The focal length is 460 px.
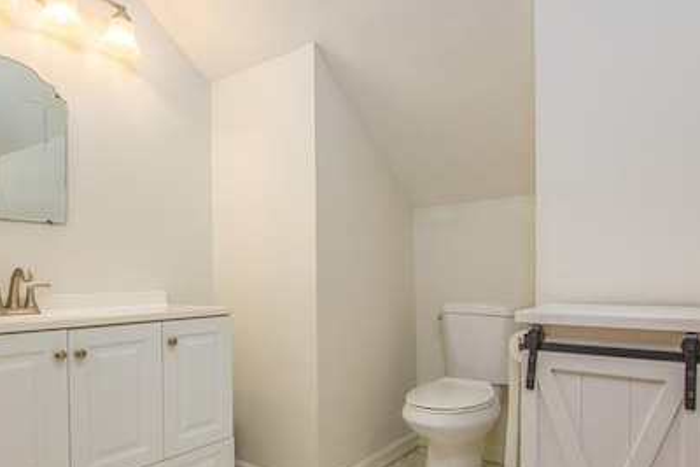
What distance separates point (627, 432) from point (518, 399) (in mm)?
324

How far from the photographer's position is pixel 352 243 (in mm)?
2124

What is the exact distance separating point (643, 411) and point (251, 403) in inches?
65.9

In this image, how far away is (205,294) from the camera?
90.4 inches

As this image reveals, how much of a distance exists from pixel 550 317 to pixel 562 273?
0.38m

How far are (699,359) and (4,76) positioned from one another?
7.40ft

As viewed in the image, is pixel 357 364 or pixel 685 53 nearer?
pixel 685 53

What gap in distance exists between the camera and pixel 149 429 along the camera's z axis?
4.96 feet

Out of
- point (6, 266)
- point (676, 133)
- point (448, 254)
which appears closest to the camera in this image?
point (676, 133)

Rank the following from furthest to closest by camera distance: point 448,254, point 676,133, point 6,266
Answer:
point 448,254, point 6,266, point 676,133

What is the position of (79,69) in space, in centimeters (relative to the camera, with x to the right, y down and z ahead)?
(-106, -64, 191)

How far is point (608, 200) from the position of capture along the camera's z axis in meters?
1.35

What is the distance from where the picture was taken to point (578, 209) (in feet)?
4.57

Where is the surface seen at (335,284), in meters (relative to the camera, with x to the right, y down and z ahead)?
(-0.06, 0.23, 2.00)

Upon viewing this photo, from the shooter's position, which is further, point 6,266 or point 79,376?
point 6,266

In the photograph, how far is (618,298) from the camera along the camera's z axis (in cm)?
130

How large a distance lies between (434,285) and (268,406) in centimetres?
109

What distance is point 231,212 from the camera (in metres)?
2.25

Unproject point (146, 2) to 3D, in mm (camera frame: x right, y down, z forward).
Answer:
(-894, -1015, 2141)

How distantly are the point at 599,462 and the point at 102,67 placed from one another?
7.31ft

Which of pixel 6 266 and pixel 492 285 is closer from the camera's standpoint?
pixel 6 266

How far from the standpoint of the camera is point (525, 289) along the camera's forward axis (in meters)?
2.20

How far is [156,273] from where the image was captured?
2098 millimetres
